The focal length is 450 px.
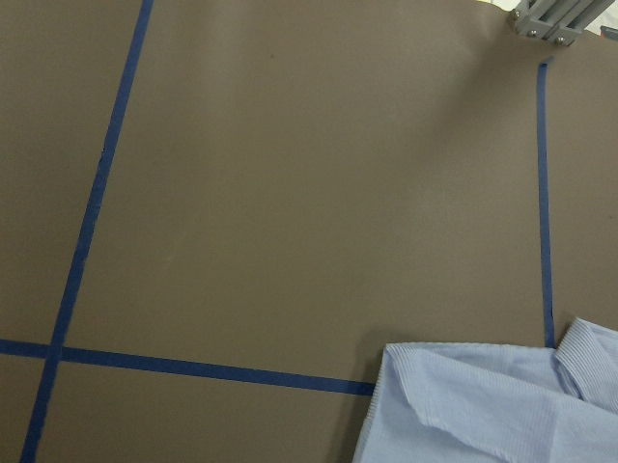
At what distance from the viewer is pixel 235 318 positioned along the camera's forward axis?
1.149 ft

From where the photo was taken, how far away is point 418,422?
35.2 cm

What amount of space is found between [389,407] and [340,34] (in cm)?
34.1

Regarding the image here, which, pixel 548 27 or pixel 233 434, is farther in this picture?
pixel 548 27

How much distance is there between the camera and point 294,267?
0.368 meters

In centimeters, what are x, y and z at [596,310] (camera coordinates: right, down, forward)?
(26.1, 6.9, 40.8)

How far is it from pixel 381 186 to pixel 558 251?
0.580 ft

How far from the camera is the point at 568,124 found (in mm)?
454

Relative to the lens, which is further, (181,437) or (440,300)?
(440,300)

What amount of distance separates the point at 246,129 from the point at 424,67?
0.189 meters

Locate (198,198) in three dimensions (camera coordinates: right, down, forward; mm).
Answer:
(-91, -30, 369)

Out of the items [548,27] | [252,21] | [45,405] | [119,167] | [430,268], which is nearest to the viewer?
[45,405]

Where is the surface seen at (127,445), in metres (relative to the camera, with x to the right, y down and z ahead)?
(-0.128, 0.149, 0.316)

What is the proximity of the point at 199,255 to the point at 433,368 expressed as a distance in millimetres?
209

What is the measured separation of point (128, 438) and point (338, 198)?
0.244m

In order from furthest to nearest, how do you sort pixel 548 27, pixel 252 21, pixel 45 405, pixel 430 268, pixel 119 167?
1. pixel 548 27
2. pixel 252 21
3. pixel 430 268
4. pixel 119 167
5. pixel 45 405

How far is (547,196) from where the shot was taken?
0.428 m

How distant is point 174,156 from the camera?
0.374 meters

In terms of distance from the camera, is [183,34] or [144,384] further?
[183,34]

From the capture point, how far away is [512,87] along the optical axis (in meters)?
0.453

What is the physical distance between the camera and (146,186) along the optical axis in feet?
1.193

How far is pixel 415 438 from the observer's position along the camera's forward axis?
0.348 m

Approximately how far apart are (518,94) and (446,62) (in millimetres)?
80
